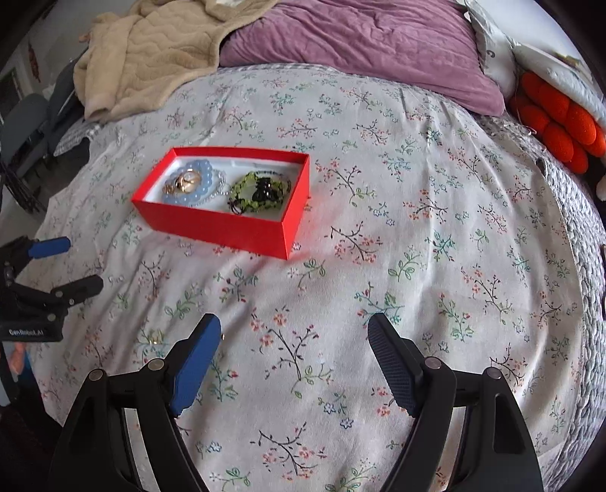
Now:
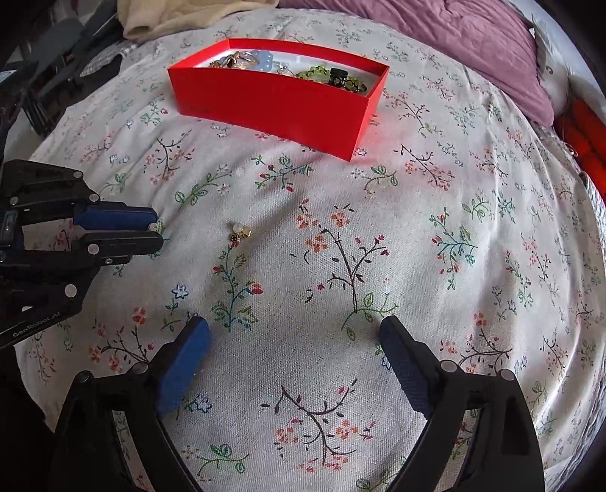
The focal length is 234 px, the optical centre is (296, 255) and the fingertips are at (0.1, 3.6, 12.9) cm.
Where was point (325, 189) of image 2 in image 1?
[268, 295]
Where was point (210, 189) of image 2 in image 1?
[190, 307]
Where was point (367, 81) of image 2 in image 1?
[292, 175]
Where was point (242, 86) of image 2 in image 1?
[191, 218]
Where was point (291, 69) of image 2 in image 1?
[228, 180]
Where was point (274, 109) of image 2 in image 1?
[220, 232]
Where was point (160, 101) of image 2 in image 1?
[133, 218]
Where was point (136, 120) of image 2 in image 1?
[119, 240]
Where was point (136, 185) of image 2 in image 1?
[136, 303]
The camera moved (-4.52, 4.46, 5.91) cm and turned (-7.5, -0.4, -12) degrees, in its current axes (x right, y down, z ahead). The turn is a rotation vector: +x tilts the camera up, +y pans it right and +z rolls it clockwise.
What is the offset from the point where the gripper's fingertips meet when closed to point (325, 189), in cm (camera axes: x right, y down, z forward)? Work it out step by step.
Same point in image 1: (268, 295)
Lens distortion: small
Without the rotation = (268, 295) rotated by (7.5, 0.4, 12) degrees = (266, 258)
Parallax in y = 258 − 189 = 69 px
Pixels from centre = 258 − 255 = 3 px
Depth = (focal length × move down − pixels from centre × move ahead) / parallax = (234 × 4.46 − 3 × 5.91) / 69 = (1043.64 − 17.73) / 69 = 1025.91 / 69 = 14.9 cm
Right of the camera ≈ 1.9 cm
Down from the camera ≈ -4.4 cm
Offset = (right, down, depth) − fingertips = (1.9, -4.4, 14.9) − (0.1, 3.6, 12.9) = (1.8, -8.0, 2.0) cm
Is that point where the fingertips would close? no
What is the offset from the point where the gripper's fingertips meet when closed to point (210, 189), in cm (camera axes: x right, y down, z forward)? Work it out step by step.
Same point in image 1: (190, 307)
Lens distortion: too large to triangulate
Depth ≈ 14.5 cm
Right of the camera ≈ -5.8 cm
Down from the camera ≈ -4.5 cm
Offset = (right, down, depth) − fingertips = (-5.8, -4.5, 14.5) − (0.1, 3.6, 12.9) = (-5.9, -8.1, 1.6) cm
Is that point where the fingertips would close? no
